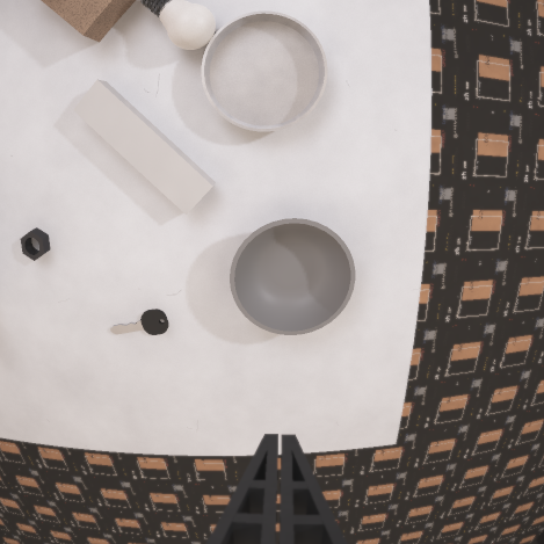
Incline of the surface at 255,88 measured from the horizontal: 0 degrees
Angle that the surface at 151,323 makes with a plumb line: 90 degrees
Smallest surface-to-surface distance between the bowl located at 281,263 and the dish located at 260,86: 5.2 centimetres
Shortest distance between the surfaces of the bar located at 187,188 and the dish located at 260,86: 3.4 centimetres
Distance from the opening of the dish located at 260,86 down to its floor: 1.2 centimetres
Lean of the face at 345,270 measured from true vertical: 28 degrees
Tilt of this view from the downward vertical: 21 degrees
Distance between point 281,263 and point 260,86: 11.5 centimetres
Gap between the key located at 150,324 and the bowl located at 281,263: 6.1 centimetres
